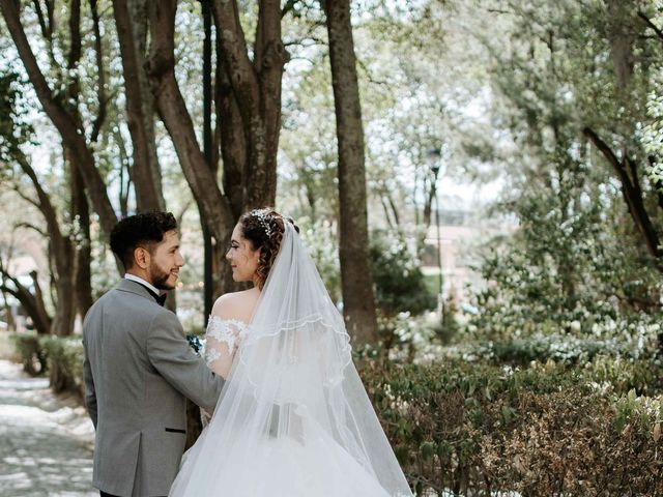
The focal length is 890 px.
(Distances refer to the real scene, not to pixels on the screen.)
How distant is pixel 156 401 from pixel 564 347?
892 centimetres

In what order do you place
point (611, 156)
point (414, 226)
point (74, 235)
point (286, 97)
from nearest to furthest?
point (611, 156) → point (74, 235) → point (286, 97) → point (414, 226)

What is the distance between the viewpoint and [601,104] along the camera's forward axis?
1661 cm

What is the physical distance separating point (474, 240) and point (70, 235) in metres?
19.5

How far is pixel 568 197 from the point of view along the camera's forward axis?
1559cm

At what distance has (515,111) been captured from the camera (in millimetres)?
21781

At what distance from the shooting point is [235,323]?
4.49 m

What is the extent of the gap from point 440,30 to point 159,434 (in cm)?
1513

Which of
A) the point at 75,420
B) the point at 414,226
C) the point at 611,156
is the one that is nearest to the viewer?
the point at 611,156

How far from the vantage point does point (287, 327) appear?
4461 millimetres

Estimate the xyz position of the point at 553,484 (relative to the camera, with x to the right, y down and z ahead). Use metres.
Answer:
(1.26, 1.34, 5.06)

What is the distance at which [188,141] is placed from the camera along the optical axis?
9008mm

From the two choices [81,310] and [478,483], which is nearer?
[478,483]

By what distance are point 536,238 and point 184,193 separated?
23.0 m

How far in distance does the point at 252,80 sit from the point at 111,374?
4.93m

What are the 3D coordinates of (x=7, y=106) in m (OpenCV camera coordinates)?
(-4.40, -1.94, 12.09)

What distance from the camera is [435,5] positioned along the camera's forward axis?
714 inches

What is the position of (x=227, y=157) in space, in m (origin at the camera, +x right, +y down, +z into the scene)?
(-1.15, -1.00, 9.80)

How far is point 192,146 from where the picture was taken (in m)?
9.02

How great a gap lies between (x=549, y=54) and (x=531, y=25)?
2.83 metres

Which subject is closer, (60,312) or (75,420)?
(75,420)

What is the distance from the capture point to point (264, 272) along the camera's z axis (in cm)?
468

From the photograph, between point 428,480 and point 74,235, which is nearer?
point 428,480
